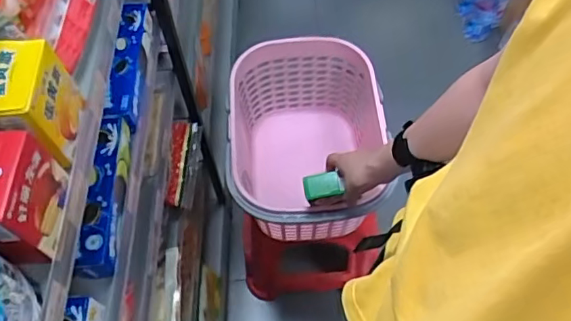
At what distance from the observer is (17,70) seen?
1.652ft

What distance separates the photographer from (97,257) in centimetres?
66.9

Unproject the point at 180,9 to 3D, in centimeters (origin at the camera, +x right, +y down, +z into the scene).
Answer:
(-24.2, -35.2, 124.6)

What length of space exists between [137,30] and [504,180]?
67.2cm

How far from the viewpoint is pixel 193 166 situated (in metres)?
1.120

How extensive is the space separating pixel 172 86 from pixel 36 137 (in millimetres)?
597

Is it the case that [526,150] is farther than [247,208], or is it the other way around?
[247,208]

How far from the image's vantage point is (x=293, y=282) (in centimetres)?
151.8

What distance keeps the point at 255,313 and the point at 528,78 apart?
1522 millimetres

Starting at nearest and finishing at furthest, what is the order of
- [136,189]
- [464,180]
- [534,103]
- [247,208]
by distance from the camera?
[534,103] → [464,180] → [136,189] → [247,208]

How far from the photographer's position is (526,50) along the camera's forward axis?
1.117 ft

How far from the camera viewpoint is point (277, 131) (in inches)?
51.61

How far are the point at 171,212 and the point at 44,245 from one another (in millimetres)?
618

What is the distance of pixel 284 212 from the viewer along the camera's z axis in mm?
943

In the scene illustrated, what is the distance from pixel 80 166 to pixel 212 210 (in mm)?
1059

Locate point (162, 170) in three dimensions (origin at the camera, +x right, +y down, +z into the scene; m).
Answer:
(-0.217, 0.018, 0.954)

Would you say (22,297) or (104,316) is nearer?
(22,297)

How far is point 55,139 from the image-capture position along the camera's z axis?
532 millimetres

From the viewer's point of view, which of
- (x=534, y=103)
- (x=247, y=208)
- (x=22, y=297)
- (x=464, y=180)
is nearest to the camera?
(x=534, y=103)

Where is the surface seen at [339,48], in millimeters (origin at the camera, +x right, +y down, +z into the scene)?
(120, -248, 1171)

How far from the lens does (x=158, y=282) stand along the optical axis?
3.245 feet

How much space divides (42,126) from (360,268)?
111.0 centimetres

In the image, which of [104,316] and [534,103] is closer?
[534,103]
